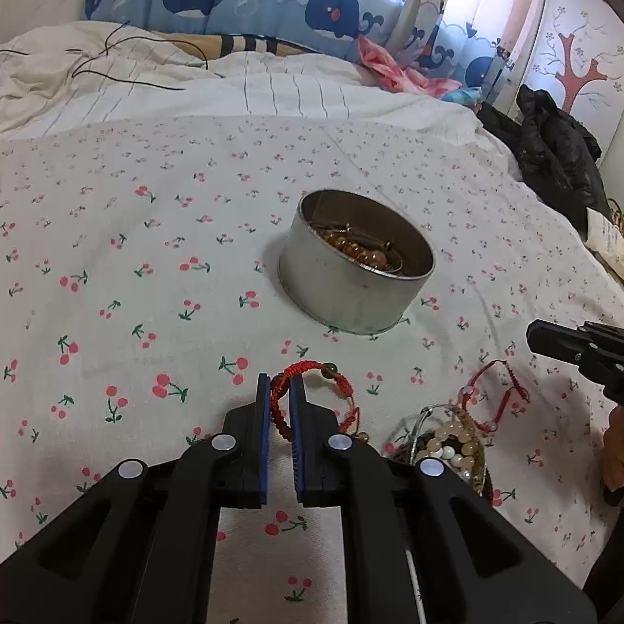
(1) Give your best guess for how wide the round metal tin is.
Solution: My estimate is 8.6 centimetres.
